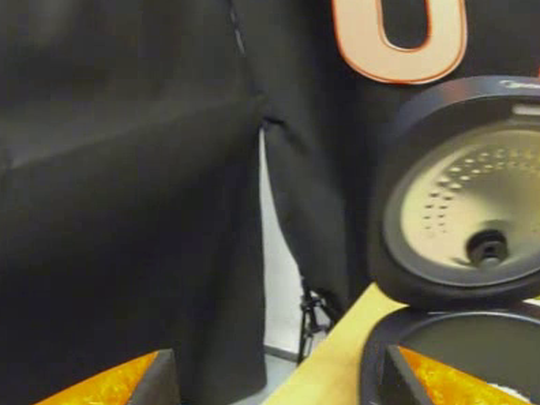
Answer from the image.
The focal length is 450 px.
Q: Say how far point (167, 400) is from point (402, 29). Give it in cm.
A: around 83.9 centimeters
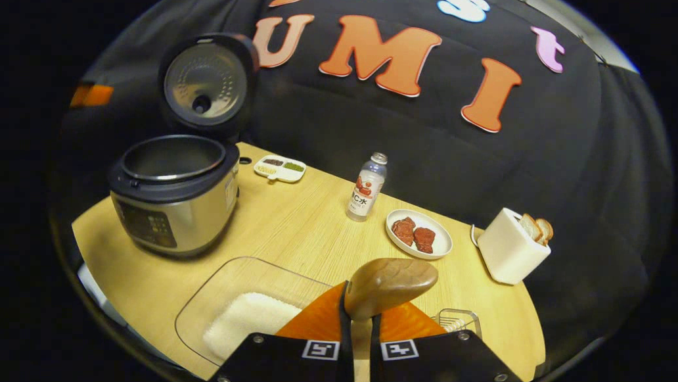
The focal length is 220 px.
Q: Say how far point (204, 240) is from point (509, 114). Give it in cm.
A: around 92.8 centimeters
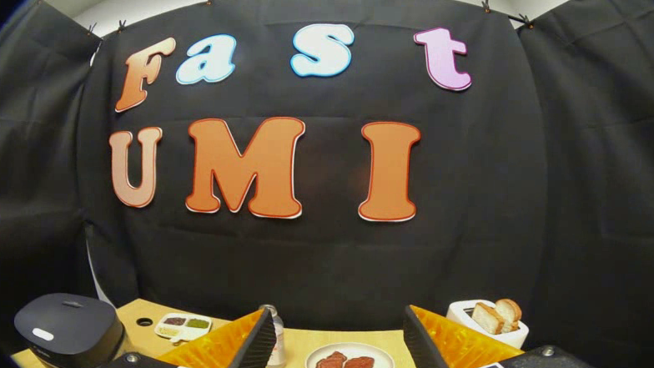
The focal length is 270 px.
Q: Say how far point (461, 31) is from point (163, 295). Give it in cm.
A: around 154.3 centimeters
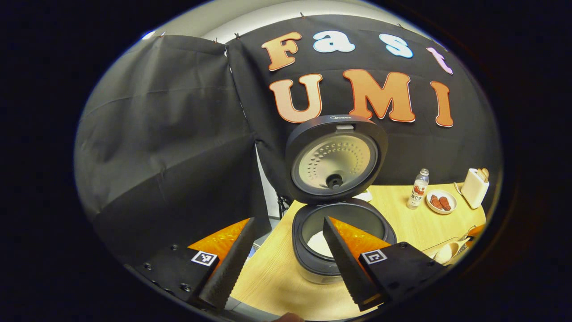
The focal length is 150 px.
Q: Say how far point (346, 168) is from point (320, 152). Give it in cm.
A: around 8.6 centimeters
